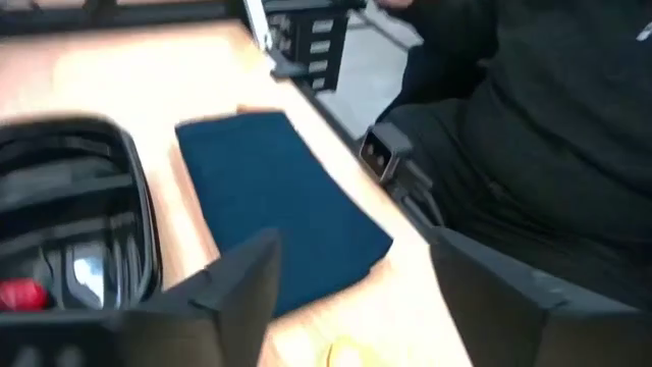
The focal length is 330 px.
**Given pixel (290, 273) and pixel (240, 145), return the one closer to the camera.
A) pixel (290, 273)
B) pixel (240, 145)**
A

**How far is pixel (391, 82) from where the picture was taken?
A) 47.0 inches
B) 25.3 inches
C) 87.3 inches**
C

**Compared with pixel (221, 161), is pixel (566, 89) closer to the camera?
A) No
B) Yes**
A

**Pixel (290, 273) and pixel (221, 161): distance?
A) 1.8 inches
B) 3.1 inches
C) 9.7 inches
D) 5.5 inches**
D

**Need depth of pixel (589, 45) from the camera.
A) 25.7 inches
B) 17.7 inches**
B

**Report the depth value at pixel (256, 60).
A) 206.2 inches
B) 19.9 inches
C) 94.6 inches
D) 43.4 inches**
B

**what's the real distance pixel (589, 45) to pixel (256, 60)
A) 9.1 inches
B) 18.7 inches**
B

